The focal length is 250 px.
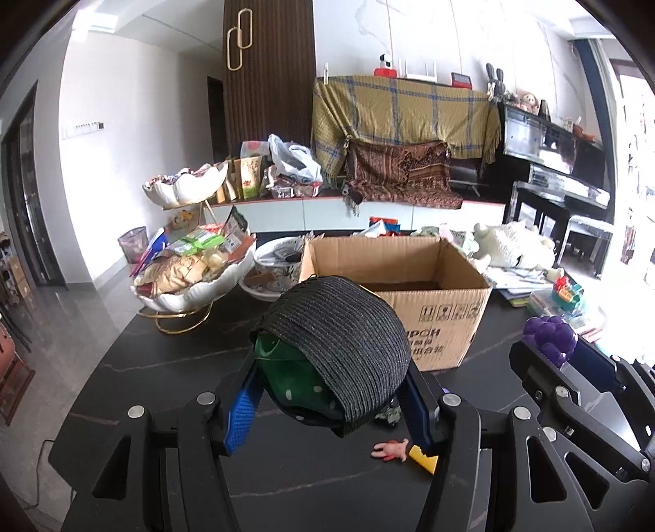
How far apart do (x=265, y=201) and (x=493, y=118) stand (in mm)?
1639

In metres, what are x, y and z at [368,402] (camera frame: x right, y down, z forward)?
(0.013, 0.038, 0.074)

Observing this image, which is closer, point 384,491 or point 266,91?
point 384,491

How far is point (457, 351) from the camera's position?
12.54 inches

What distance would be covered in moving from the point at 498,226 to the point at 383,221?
305 millimetres

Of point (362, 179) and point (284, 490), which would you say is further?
point (362, 179)

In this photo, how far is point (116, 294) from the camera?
1.39 m

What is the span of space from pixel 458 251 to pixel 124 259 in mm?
2522

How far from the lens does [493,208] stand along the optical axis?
132.7 centimetres

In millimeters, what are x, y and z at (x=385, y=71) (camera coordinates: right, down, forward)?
(362, -1343, 1141)

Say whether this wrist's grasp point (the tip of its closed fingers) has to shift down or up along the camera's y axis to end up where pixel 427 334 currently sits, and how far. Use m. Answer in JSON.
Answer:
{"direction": "down", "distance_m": 0.028}

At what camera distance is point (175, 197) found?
41.1 centimetres

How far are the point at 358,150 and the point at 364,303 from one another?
1.59 m

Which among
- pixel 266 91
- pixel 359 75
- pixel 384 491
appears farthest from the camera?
pixel 266 91

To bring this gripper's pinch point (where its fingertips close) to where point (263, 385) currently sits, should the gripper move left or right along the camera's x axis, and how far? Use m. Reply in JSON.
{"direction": "left", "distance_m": 0.026}

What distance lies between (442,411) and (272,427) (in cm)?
28.2

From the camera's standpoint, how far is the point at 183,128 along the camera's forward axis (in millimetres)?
2416

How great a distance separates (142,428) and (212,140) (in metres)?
4.22

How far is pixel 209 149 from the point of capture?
3.17 metres

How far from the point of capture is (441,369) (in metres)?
0.35

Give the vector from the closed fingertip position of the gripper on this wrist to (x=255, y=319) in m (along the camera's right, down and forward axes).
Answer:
(-0.140, 0.033, 0.341)

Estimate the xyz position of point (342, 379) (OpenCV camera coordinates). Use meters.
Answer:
(0.004, 0.028, 0.072)

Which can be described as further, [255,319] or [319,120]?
[319,120]

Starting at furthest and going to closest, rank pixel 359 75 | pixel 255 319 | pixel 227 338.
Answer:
pixel 359 75, pixel 255 319, pixel 227 338

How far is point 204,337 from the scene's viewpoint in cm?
42.9

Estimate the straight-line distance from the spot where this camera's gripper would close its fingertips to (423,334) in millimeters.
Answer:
206

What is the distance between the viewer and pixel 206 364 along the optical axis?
375 millimetres
